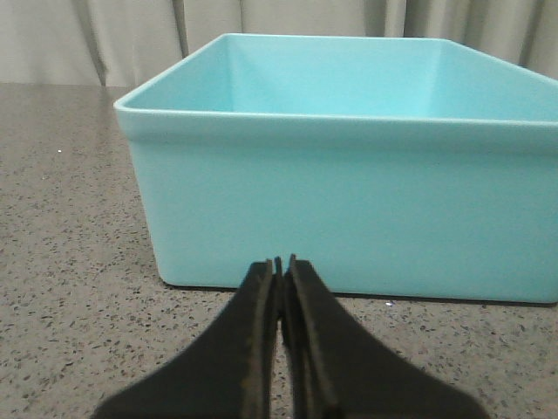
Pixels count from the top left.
- What's the distance from my viewpoint to the surface at [349, 217]? A rough figure will do. Use a full sentence.
- The surface at [349, 217] sits 204 millimetres from the camera.
- At which pixel can you see the box, and how far away, in mm?
- [349, 210], 202 millimetres
- Please compute the straight-line distance between the surface at [76, 381] and the surface at [324, 348]. A rough figure will do. Use a full sentence.
- The direct distance between the surface at [76, 381] and the surface at [324, 348] works out to 152 millimetres.
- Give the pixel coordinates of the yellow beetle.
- No yellow beetle in view, so I can't say.
